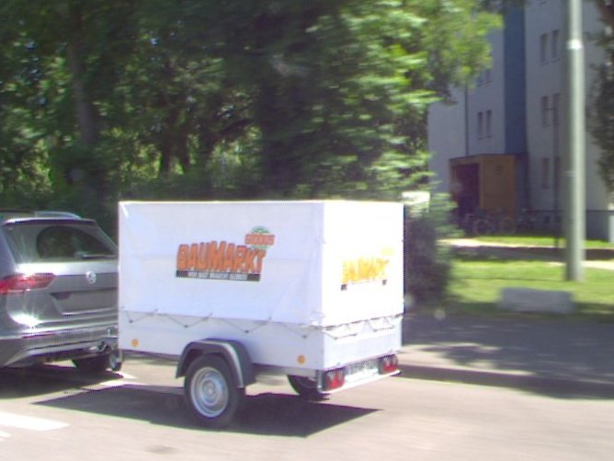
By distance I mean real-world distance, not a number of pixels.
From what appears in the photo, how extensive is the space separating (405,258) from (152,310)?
2.14 m

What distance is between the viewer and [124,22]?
59.4 feet

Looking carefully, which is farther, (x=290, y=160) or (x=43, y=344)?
(x=290, y=160)

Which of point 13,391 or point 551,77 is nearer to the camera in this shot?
point 13,391

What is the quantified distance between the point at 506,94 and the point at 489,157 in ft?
16.5

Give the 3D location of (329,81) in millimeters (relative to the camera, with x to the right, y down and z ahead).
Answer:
(399, -2376, 14988)

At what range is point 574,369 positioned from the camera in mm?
8627

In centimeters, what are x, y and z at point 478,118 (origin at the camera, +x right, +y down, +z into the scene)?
(900, -561, 4634)

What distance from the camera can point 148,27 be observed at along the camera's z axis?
1768 cm

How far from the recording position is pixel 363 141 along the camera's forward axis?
1624cm

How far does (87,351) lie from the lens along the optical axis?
8.24 m

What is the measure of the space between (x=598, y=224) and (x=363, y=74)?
2241 centimetres

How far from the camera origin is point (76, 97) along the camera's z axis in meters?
19.0

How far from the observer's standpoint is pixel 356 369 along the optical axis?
640cm

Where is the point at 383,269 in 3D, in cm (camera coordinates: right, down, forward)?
(58, 28, 670)

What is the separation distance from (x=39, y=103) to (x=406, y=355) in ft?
57.0

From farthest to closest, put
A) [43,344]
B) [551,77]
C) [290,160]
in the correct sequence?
[551,77]
[290,160]
[43,344]

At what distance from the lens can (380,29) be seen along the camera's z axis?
1521 centimetres

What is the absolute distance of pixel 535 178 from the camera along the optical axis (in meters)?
40.5

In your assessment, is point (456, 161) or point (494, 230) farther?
point (456, 161)

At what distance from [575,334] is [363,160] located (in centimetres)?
597

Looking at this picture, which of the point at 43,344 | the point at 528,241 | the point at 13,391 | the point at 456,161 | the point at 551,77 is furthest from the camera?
the point at 456,161

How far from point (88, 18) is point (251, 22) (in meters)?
5.70
